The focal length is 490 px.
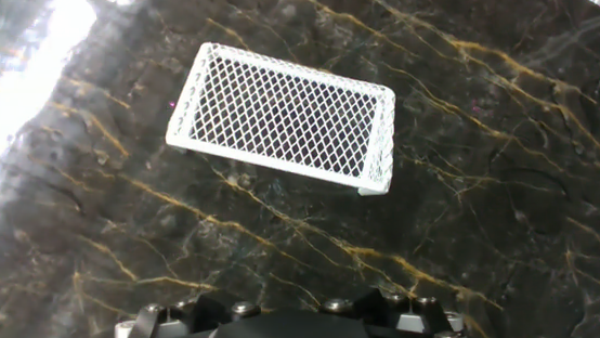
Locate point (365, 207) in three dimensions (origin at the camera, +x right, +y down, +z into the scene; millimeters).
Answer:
(40, 23, 298)

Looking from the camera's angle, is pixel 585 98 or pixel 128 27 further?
pixel 585 98

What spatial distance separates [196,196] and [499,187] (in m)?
0.187

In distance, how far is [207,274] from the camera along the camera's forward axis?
28.5 cm

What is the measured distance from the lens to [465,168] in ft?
1.006

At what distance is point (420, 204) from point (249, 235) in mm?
106

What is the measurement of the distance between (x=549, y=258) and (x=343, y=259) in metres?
0.130

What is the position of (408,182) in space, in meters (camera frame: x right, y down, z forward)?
(0.067, 0.008, 0.302)

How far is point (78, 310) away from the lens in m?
0.276

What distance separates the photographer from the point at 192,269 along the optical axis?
285 millimetres

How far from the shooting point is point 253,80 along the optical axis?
0.960 feet

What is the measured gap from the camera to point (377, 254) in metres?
0.297

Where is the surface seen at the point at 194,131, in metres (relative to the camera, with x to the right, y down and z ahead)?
(-0.063, -0.022, 0.290)

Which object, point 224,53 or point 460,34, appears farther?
point 460,34

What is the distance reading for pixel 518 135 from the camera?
0.312 m

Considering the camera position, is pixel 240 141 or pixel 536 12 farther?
pixel 536 12

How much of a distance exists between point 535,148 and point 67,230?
0.942 ft

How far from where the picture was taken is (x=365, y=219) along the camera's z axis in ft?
0.977

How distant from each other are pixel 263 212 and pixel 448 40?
0.160 meters

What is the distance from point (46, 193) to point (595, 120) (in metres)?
0.340

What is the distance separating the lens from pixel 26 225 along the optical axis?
0.908 ft
